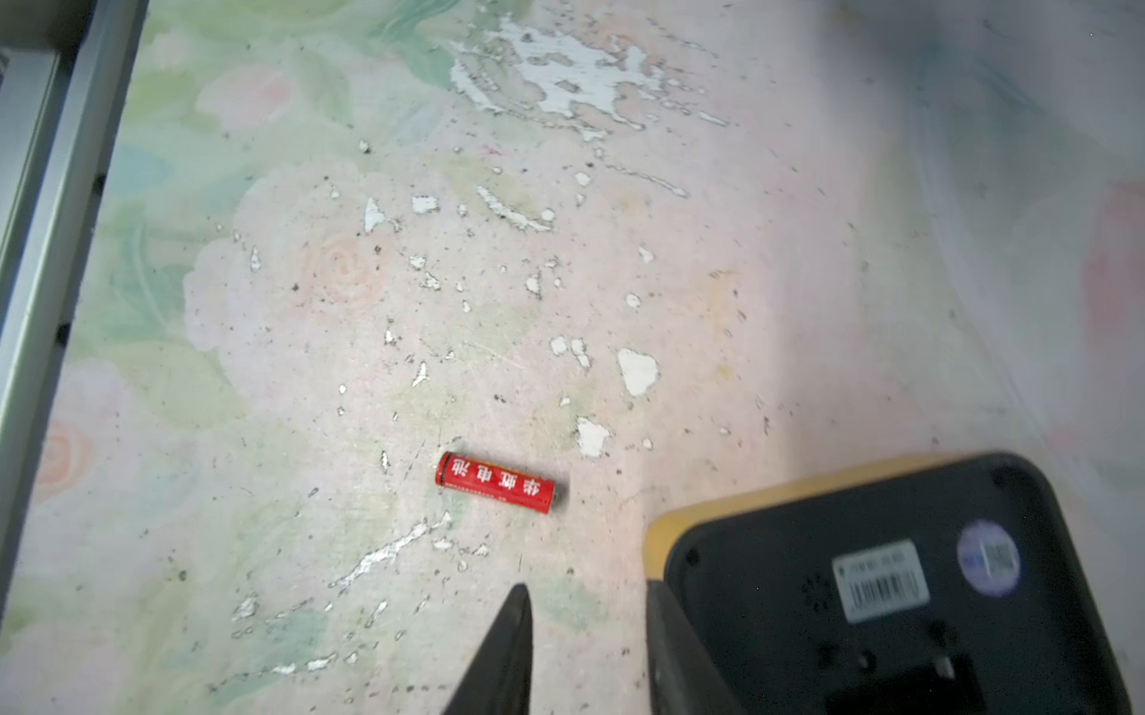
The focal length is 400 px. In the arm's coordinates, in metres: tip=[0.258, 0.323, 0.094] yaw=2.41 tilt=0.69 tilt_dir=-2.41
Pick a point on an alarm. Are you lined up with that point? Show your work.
Alarm: at (867, 588)
Going straight down, the gripper lands at: (562, 539)
Error right in the picture: about 0.108 m
Error up in the picture: about -0.009 m
Picture right, in the arm's axes = (cos(yaw), sin(yaw)) = (cos(2.41), sin(2.41)) = (-0.744, 0.668)
Picture up, in the arm's axes = (-sin(yaw), cos(yaw)) = (-0.668, -0.744)
Move = error right * picture right + error up * picture up = 0.108 * (-0.744, 0.668) + (-0.009) * (-0.668, -0.744) = (-0.074, 0.079) m
New position = tip + move = (0.258, 0.323) + (-0.074, 0.079) = (0.184, 0.402) m
Length of the move = sqrt((-0.074)^2 + 0.079^2) = 0.108 m
Lined up (within 0.02 m)? 0.108 >= 0.02, so no
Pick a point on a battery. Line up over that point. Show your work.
Battery: at (495, 483)
Going straight down, the gripper lands at: (562, 539)
Error right in the picture: about -0.028 m
Error up in the picture: about 0.022 m
Picture right, in the arm's axes = (cos(yaw), sin(yaw)) = (cos(2.41), sin(2.41)) = (-0.744, 0.668)
Picture up, in the arm's axes = (-sin(yaw), cos(yaw)) = (-0.668, -0.744)
Move = error right * picture right + error up * picture up = -0.028 * (-0.744, 0.668) + 0.022 * (-0.668, -0.744) = (0.006, -0.035) m
New position = tip + move = (0.258, 0.323) + (0.006, -0.035) = (0.264, 0.288) m
Length of the move = sqrt(0.006^2 + (-0.035)^2) = 0.036 m
Lined up to begin with (within 0.02 m)? 0.036 >= 0.02, so no
